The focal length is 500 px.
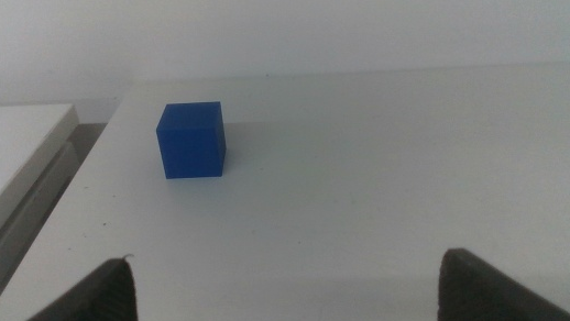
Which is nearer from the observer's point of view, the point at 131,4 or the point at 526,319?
the point at 526,319

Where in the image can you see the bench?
(359, 185)

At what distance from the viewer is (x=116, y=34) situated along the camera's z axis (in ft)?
1.933

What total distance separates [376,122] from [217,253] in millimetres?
236

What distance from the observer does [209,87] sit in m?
0.603

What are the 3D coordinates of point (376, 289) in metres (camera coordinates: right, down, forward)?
(0.059, 0.083, 0.320)

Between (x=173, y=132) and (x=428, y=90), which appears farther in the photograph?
(x=428, y=90)

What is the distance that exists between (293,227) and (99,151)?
8.93 inches

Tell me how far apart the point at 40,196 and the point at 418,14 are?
450mm

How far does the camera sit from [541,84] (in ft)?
1.862

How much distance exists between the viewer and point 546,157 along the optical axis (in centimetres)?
44.1

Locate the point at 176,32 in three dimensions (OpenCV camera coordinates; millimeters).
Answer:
(-128, -152, 588)

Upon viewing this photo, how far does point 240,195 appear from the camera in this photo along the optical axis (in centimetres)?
41.2

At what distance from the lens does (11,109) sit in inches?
22.23

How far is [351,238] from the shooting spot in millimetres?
363

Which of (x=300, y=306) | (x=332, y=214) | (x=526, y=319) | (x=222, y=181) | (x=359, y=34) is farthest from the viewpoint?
(x=359, y=34)

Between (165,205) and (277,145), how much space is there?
4.99 inches

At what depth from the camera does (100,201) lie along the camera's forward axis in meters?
0.414
